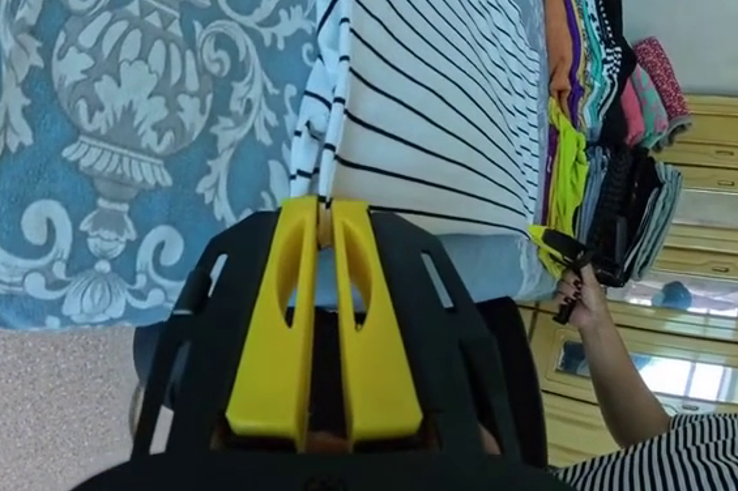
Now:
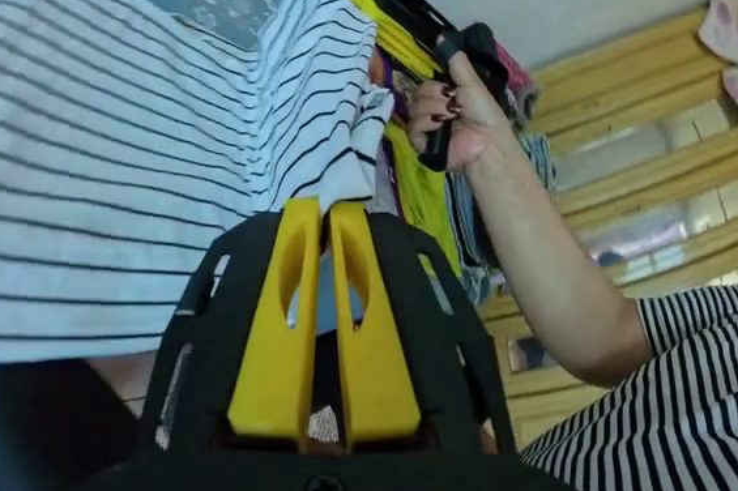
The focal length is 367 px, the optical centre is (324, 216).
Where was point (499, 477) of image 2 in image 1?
on the gripper
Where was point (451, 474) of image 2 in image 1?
on the gripper
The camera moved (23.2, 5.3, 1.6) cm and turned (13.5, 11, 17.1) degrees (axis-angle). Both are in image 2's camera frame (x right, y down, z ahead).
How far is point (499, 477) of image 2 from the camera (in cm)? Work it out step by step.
Match in image 1: it moves with the camera, so can't triangulate
Estimated depth ≈ 4.8 cm
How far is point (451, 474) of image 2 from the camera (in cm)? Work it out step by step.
Match in image 1: it moves with the camera, so can't triangulate
Estimated depth ≈ 4.9 cm
